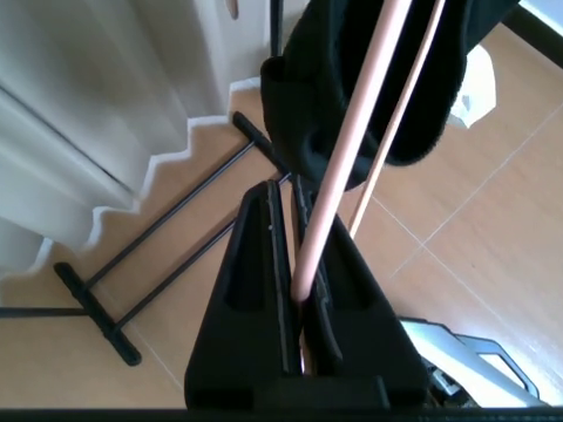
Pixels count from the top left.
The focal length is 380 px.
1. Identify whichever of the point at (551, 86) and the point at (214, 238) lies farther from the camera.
The point at (551, 86) is further away.
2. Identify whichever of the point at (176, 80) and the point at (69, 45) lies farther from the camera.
The point at (176, 80) is further away.
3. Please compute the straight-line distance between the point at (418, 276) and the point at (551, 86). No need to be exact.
Best guess: 85 centimeters.
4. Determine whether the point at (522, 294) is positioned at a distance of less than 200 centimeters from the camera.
yes
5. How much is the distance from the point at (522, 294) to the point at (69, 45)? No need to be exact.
Estimated: 136 centimeters.
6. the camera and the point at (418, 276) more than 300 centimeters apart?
no
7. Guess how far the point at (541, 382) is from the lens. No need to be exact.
Looks like 113 centimeters.
